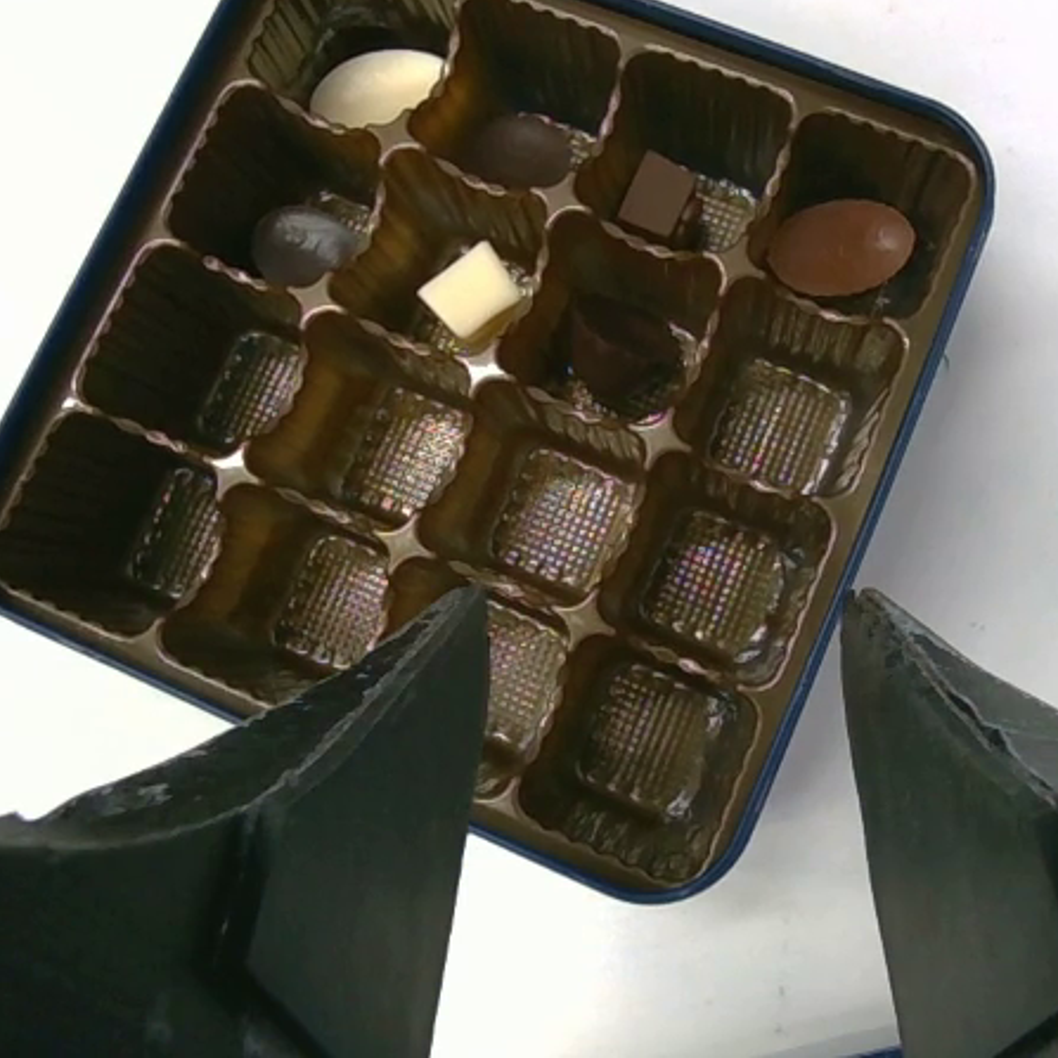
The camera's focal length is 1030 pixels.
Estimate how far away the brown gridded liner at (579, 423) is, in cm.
23.1
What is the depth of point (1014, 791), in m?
0.077
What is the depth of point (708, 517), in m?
0.263
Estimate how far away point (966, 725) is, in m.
0.092
